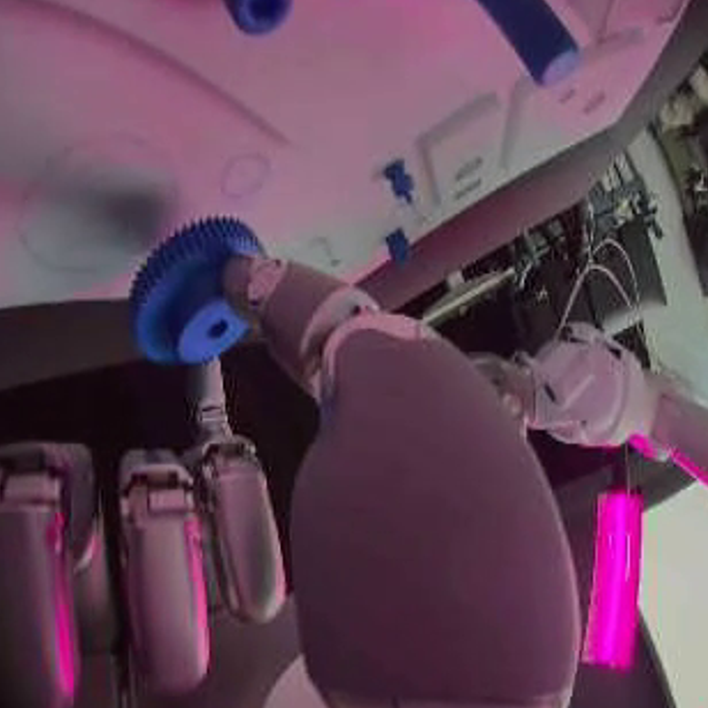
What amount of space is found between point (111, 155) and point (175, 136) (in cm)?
2.3

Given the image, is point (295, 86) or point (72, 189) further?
point (295, 86)

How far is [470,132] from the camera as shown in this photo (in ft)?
0.621

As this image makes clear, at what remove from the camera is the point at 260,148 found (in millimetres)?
124

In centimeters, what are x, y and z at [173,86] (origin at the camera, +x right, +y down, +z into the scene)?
(-5.1, -7.1, 7.5)

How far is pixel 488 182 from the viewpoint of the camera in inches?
11.17

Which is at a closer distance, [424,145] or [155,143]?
[155,143]

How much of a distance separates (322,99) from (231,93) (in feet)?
0.137

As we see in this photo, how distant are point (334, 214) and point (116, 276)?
0.144 meters

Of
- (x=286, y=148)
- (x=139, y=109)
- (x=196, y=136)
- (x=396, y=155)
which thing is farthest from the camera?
(x=396, y=155)

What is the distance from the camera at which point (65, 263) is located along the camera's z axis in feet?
0.311

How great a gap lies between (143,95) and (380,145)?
5.07 inches

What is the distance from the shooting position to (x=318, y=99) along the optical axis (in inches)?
4.62

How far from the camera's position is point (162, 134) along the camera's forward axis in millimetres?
87

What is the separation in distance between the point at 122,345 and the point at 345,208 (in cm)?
18.7

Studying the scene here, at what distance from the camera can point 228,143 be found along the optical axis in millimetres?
111

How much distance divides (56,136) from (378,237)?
264 millimetres

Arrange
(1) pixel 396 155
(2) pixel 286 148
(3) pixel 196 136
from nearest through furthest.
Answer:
(3) pixel 196 136
(2) pixel 286 148
(1) pixel 396 155

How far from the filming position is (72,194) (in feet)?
0.249

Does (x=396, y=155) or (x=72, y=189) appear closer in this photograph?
(x=72, y=189)

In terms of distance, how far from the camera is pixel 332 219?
0.220m

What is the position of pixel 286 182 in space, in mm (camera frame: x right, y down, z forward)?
(-33, -73, 156)

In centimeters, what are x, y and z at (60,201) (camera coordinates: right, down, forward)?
(-9.8, -5.0, 7.4)
